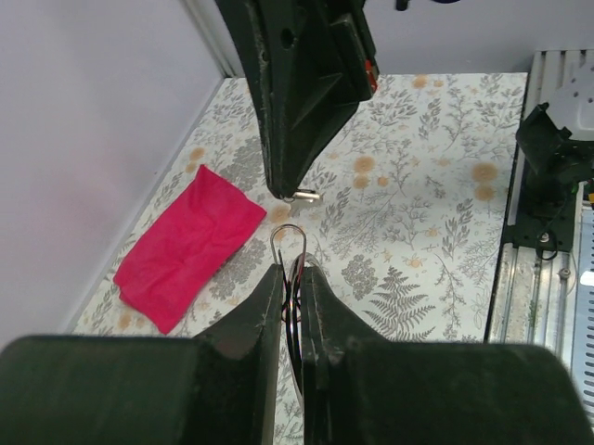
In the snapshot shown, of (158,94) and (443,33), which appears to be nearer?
(443,33)

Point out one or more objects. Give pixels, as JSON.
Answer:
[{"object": "thin silver keyring", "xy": [289, 242]}]

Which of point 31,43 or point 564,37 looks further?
point 564,37

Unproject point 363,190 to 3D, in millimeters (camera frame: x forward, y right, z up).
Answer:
(644, 114, 66)

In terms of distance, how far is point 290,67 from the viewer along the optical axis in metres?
0.181

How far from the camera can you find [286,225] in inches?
25.88

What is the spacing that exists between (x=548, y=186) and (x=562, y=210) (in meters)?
0.052

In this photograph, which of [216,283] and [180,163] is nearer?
[216,283]

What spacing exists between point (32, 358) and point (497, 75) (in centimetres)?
81.3

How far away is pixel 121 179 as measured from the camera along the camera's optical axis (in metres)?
0.779

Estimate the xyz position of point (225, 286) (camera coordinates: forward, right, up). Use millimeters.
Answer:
(637, -131, -105)

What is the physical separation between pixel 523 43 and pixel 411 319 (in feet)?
1.859

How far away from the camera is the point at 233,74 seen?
0.997m

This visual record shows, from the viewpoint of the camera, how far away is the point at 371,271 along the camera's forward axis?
563 millimetres

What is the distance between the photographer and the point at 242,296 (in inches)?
24.26

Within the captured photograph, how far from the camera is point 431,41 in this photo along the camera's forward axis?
0.727 metres

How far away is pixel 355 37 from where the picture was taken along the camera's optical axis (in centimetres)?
19.7

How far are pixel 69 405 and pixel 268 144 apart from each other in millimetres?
177
